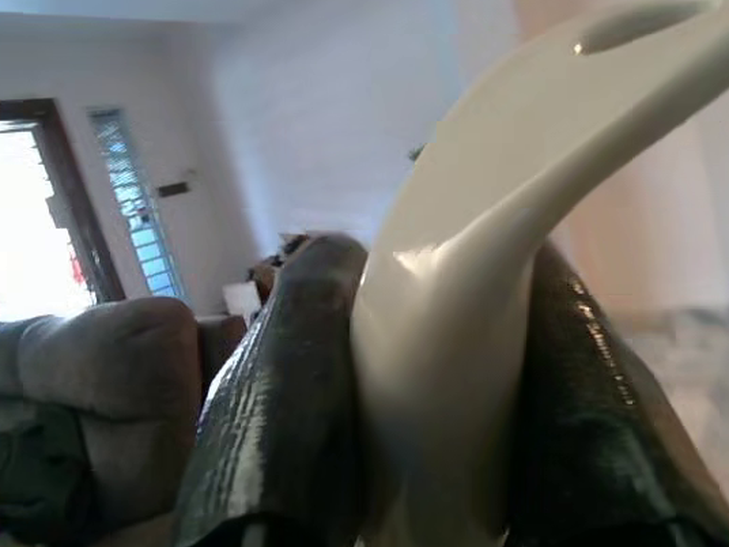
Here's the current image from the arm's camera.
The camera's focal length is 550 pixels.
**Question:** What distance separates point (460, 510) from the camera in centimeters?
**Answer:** The depth is 6.5cm.

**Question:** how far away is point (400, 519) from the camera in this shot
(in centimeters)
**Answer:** Roughly 6.6cm.

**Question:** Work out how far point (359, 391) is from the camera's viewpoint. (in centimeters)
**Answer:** 6.5cm from the camera.

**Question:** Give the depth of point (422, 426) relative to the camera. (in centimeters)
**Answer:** Depth: 6.2cm.

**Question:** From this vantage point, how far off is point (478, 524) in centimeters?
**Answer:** Point (478, 524) sits about 6.5cm away.

